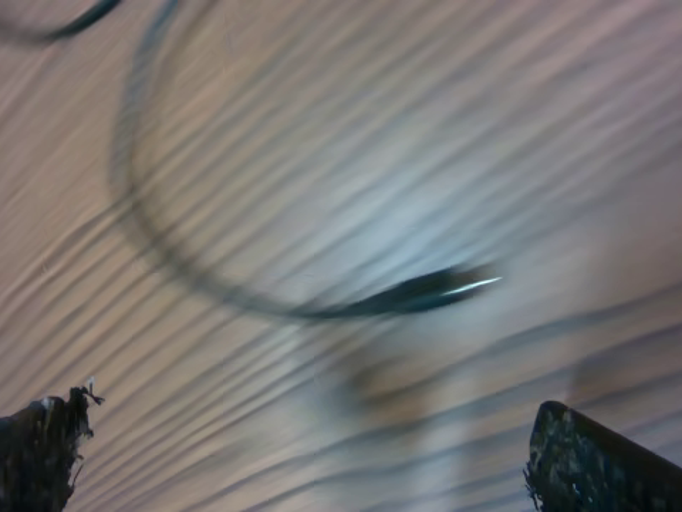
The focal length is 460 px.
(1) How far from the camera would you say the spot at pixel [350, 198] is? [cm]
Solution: 15.6 cm.
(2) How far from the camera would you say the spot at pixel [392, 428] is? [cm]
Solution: 14.9 cm.
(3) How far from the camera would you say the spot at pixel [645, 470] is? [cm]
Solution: 6.8 cm.
